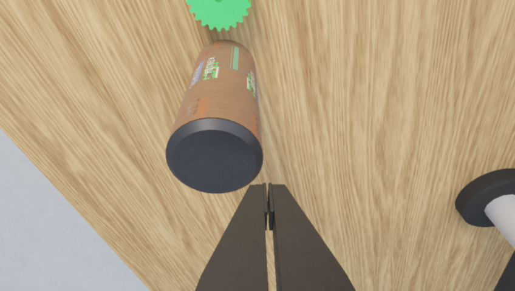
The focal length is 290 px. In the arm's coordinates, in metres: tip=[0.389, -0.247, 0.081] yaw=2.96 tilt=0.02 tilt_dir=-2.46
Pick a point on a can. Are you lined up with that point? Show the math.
Can: at (218, 122)
Going straight down, the gripper lands at: (255, 65)
Offset right in the picture ≈ -0.023 m
Offset up in the picture ≈ 0.022 m, after correcting for the viewing angle (in raw pixels, the point is below the landing spot)
Picture right, in the arm's axes = (cos(yaw), sin(yaw)) = (cos(2.96), sin(2.96)) = (-0.984, 0.181)
Picture up, in the arm's axes = (-sin(yaw), cos(yaw)) = (-0.181, -0.984)
Move = offset right × picture right + offset up × picture up = -0.023 × (-0.984, 0.181) + 0.022 × (-0.181, -0.984) = (0.019, -0.026) m
Goal = tip + move = (0.389, -0.247) + (0.019, -0.026) = (0.408, -0.273) m
Distance to move = √(0.019² + (-0.026)²) = 0.032 m
Lined up (within 0.02 m)? 0.032 ≥ 0.02, so no
